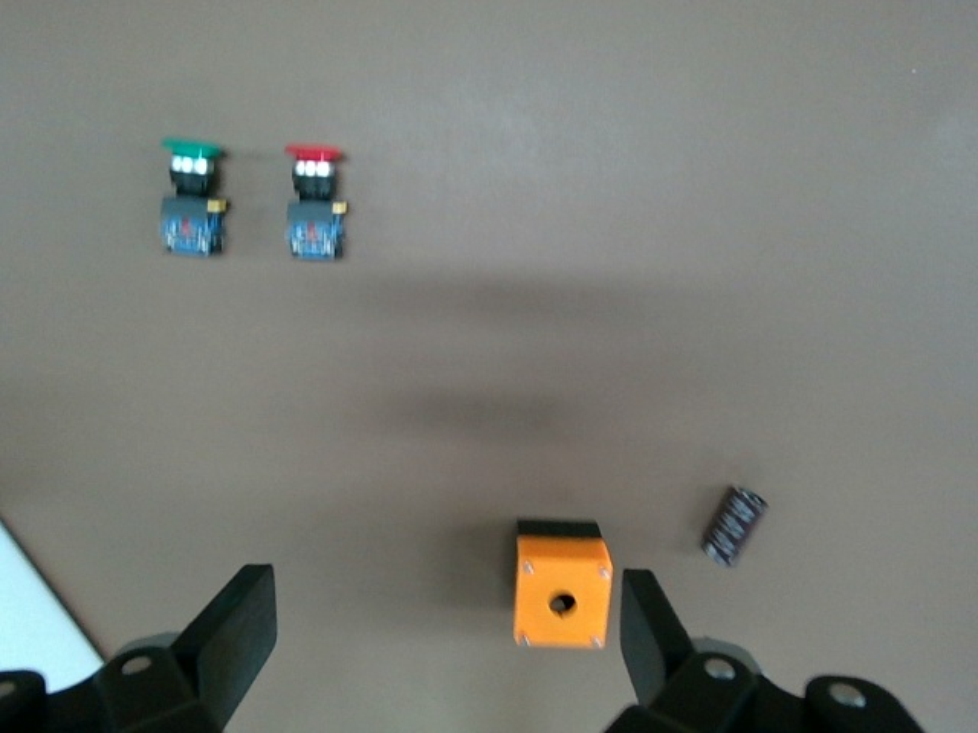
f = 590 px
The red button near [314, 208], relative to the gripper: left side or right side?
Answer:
left
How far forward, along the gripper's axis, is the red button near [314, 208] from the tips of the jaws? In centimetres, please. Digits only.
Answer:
27.2
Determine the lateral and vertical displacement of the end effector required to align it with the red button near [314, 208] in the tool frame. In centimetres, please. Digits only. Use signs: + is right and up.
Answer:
(-11.3, 14.3)
